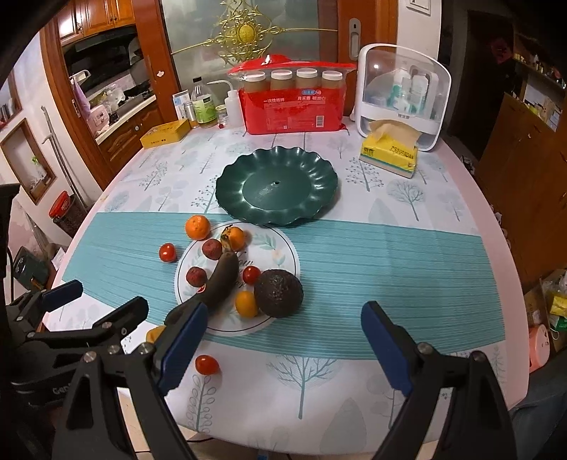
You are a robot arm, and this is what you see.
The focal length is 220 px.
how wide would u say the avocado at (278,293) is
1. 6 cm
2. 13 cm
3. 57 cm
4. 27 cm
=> 1. 6 cm
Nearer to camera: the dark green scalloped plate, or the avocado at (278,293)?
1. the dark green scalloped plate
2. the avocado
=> 2. the avocado
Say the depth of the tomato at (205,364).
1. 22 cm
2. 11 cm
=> 1. 22 cm
